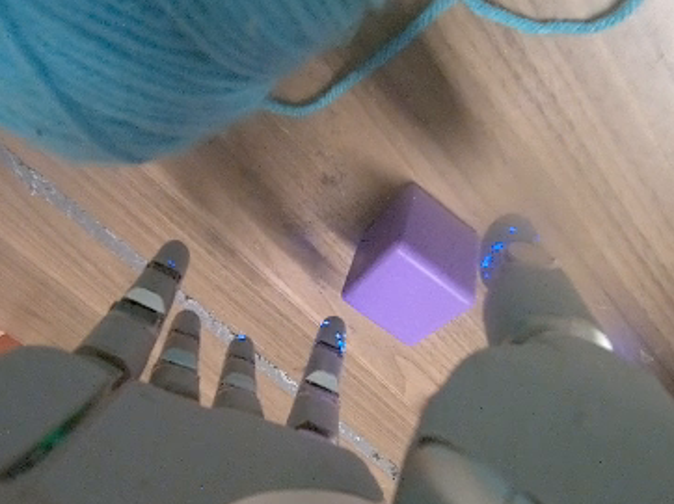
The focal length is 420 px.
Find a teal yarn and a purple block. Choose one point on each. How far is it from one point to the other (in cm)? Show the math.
Teal yarn: pixel (146, 43), depth ≈ 8.1 cm
Purple block: pixel (416, 285), depth ≈ 16.3 cm
Offset across the image ≈ 8.5 cm
Depth offset = 16.3 - 8.1 = 8.2 cm
Total distance = sqrt(offset across the image^2 + depth offset^2) = sqrt(8.5^2 + 8.2^2) = 11.8 cm
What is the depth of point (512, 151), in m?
0.16
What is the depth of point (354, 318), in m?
0.25
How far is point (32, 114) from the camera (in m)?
0.10
